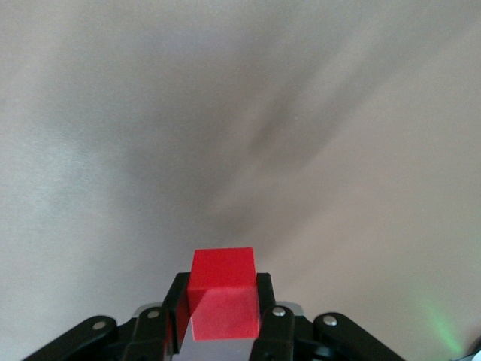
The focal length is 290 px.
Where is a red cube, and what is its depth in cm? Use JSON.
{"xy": [222, 287], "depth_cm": 14.3}
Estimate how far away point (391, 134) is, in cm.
22.7
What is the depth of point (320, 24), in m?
0.178
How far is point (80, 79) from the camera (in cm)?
18.3
